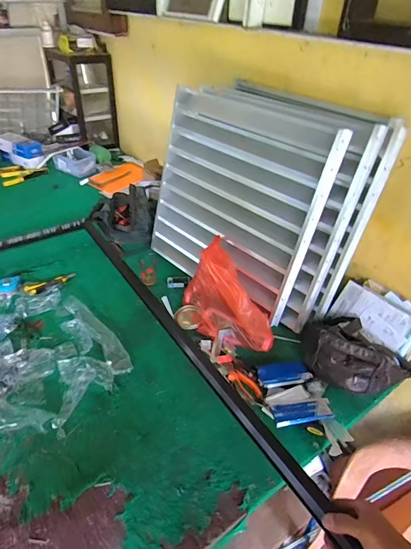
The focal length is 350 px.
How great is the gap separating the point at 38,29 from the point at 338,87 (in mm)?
1911

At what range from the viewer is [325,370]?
0.983m

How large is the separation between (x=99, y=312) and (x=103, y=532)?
650mm

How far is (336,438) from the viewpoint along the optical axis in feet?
2.749

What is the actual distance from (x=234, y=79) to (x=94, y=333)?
102.4 cm

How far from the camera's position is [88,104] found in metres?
2.078

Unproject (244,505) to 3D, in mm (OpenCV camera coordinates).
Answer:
(82, 483, 729)

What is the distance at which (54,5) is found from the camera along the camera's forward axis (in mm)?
2057

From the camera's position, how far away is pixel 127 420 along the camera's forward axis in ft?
2.862

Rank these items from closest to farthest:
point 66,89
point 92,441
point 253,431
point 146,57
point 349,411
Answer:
1. point 253,431
2. point 92,441
3. point 349,411
4. point 146,57
5. point 66,89

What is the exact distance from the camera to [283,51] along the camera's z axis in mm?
1093

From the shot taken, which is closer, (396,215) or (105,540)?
(105,540)

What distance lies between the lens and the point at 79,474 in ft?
2.473

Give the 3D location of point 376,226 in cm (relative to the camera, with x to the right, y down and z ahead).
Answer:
(50.4, -14.1, 105.4)

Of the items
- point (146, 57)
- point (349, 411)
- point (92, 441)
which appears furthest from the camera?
point (146, 57)

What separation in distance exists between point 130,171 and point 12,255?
0.996m

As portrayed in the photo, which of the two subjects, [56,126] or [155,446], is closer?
[155,446]

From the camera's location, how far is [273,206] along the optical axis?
1045 millimetres

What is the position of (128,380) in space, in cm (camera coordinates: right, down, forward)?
(-21.2, 29.0, 95.1)

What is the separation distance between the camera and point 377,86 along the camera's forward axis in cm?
94.8

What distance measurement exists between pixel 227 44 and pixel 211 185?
0.507 m

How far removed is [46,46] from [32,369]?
2.029m

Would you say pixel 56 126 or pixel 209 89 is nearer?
pixel 209 89
